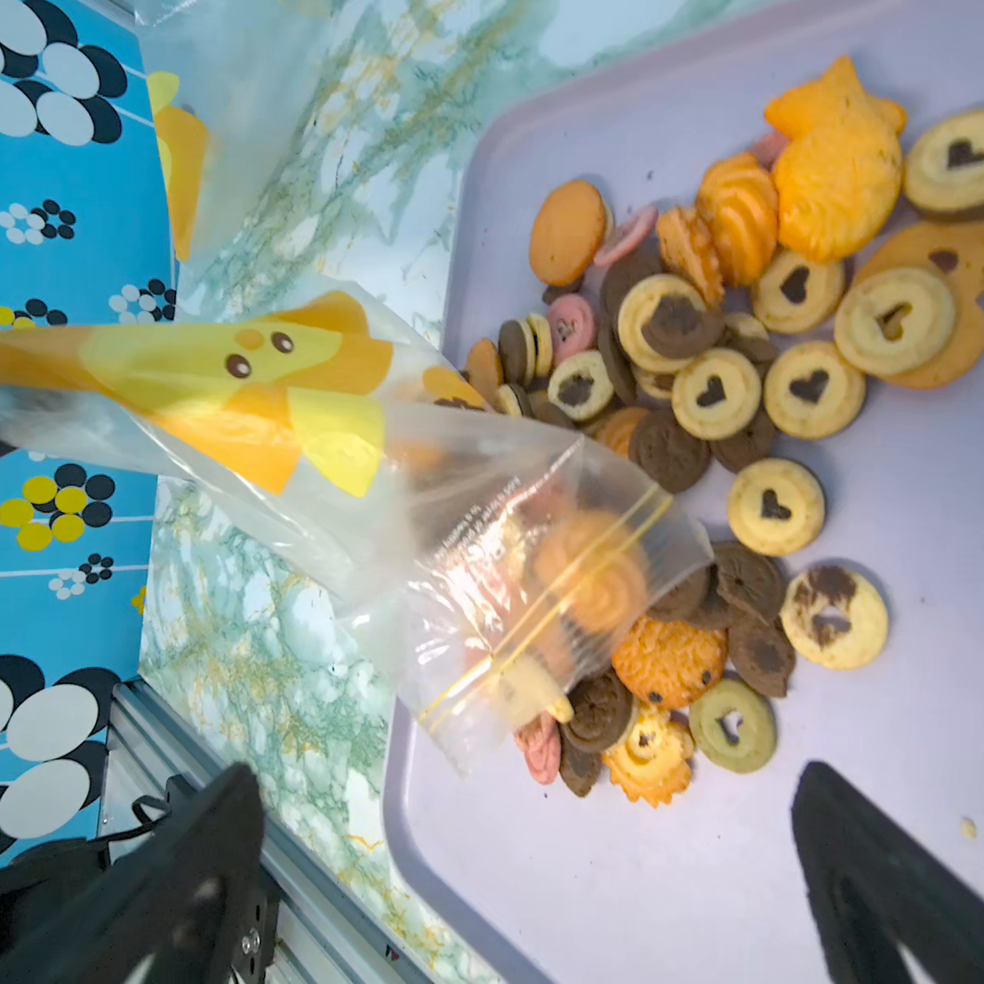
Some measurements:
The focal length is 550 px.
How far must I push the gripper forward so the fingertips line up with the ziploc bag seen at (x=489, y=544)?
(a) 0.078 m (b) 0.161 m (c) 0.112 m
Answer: (a) 0.078 m
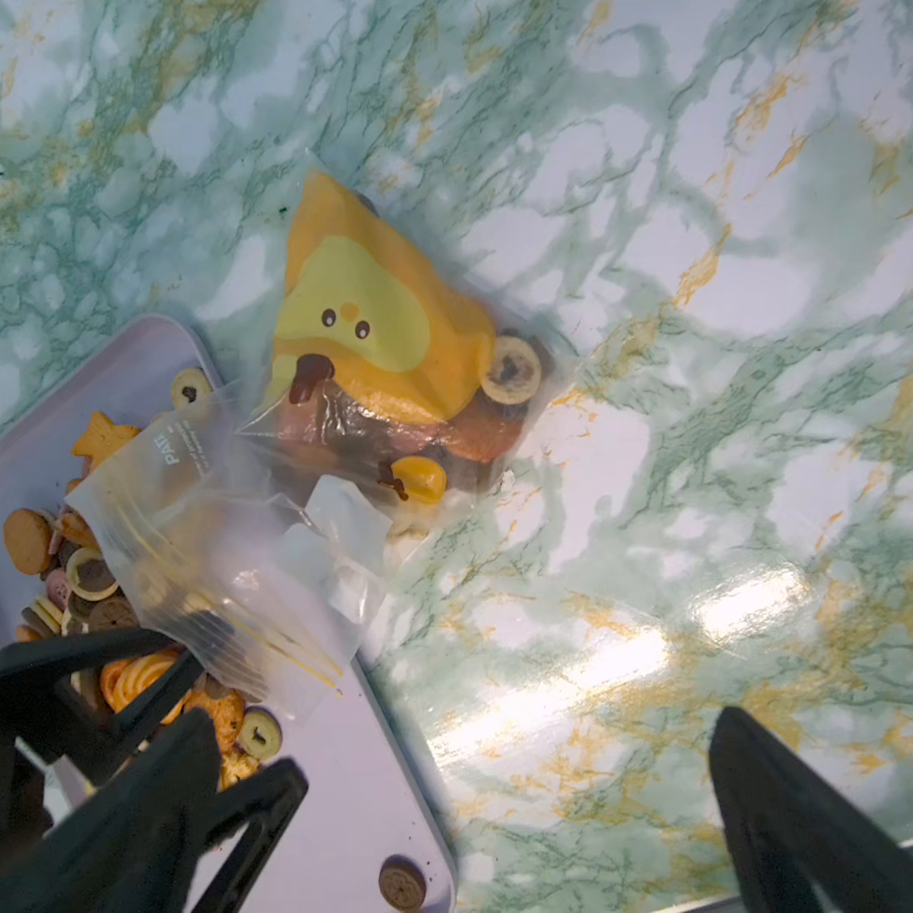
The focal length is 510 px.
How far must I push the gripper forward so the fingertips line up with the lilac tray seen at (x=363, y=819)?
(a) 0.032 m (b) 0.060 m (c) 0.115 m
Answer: (c) 0.115 m
